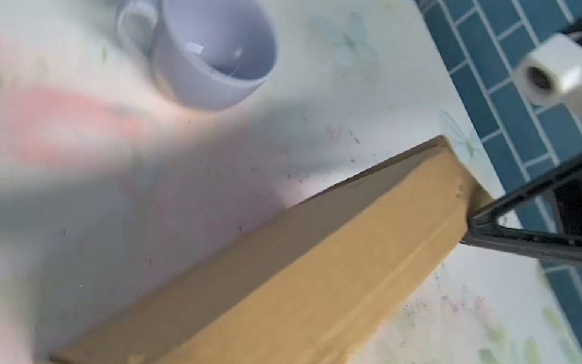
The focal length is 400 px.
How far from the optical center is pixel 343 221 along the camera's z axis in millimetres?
237

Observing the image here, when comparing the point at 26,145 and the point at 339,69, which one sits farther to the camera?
the point at 339,69

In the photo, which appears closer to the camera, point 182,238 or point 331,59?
point 182,238

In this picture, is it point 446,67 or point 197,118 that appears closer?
point 197,118

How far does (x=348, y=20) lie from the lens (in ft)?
2.146

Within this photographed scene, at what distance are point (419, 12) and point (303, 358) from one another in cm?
73.3

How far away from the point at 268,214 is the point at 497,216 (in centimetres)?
18.9

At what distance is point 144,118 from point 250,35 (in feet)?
0.428

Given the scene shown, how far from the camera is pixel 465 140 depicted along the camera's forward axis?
72.7cm

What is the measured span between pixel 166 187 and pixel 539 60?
266mm

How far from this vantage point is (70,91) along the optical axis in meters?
0.329

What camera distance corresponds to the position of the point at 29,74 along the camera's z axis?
310 mm

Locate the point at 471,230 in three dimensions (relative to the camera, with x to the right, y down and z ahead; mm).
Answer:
(107, 31, 298)

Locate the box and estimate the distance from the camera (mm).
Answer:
(259, 317), 173 mm

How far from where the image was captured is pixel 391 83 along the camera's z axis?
663mm

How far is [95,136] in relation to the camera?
1.076 feet

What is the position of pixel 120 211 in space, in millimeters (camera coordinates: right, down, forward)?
(-143, 23, 317)

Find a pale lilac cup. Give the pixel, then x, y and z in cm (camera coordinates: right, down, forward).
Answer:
(212,38), at (-8.2, -13.5, 42.0)

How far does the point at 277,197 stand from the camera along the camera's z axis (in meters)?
0.438
